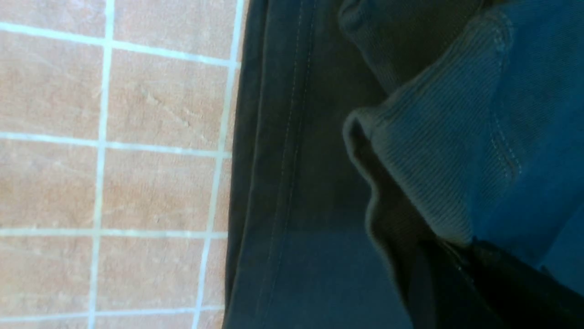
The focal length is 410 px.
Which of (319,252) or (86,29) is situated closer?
(86,29)

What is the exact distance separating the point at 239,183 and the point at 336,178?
0.05 metres

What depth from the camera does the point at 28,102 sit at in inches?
6.14

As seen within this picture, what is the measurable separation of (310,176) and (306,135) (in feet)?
0.07

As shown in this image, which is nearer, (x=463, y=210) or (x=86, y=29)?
(x=463, y=210)

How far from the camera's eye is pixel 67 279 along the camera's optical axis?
0.599 ft

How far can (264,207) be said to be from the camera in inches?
7.84

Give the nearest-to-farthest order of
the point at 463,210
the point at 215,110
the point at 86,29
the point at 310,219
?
the point at 463,210, the point at 86,29, the point at 215,110, the point at 310,219

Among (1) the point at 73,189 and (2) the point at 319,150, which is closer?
(1) the point at 73,189

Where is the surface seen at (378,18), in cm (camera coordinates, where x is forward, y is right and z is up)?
(18.3, 3.8, 6.7)

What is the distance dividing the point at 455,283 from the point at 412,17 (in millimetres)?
132

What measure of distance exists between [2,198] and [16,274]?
3.5 centimetres

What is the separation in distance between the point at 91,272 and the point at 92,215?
0.091 feet

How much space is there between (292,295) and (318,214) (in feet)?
0.16

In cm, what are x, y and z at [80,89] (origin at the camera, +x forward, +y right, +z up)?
(16.0, -8.2, 3.1)

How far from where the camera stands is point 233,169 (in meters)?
0.19

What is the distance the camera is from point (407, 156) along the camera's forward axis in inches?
4.22

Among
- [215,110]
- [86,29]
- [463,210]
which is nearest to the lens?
[463,210]

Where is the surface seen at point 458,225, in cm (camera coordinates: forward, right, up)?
(10.8, 4.3, -1.5)

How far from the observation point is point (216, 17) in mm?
167

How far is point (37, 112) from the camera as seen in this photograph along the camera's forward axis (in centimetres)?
15.8

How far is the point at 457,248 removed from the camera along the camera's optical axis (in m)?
0.11

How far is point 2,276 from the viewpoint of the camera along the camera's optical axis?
6.81 inches
